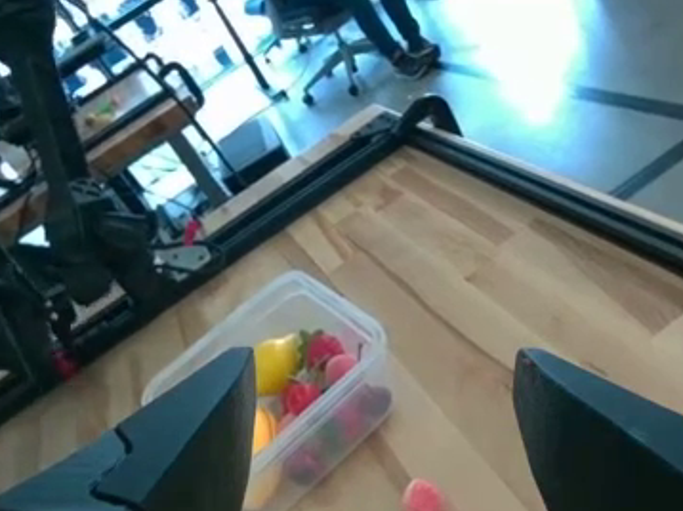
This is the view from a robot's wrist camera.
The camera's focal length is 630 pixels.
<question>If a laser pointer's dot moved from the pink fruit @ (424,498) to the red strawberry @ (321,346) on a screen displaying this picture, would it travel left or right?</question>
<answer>left</answer>
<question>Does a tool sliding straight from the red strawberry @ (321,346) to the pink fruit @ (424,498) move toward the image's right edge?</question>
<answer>yes</answer>
